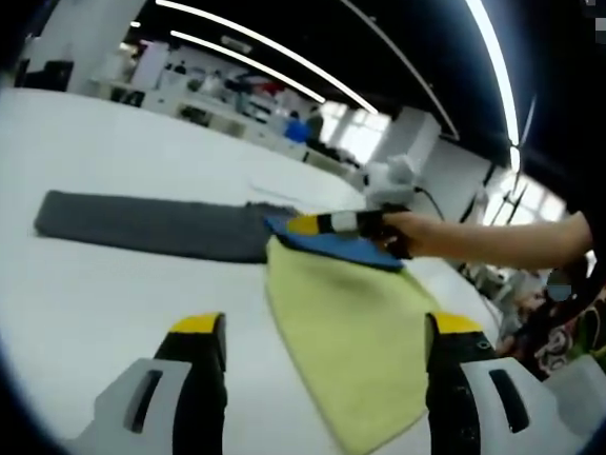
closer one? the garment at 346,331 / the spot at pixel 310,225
Looks like the garment at 346,331.

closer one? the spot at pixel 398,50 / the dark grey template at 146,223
Looks like the dark grey template at 146,223.

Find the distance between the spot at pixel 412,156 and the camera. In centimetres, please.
Close to 389cm.

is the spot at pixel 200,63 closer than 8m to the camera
Yep.

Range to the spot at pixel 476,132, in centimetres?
Estimated at 314cm.

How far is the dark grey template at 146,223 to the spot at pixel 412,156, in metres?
The distance is about 4.58m.

